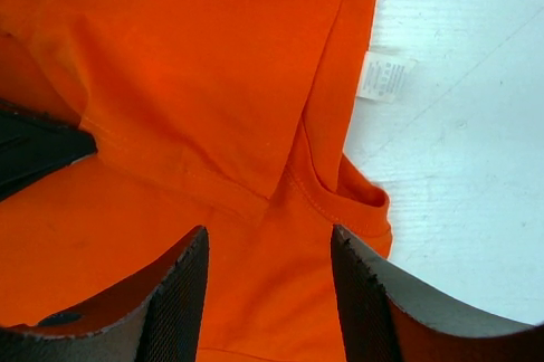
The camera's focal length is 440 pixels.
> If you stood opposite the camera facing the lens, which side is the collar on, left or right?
left
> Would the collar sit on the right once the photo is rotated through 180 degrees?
no
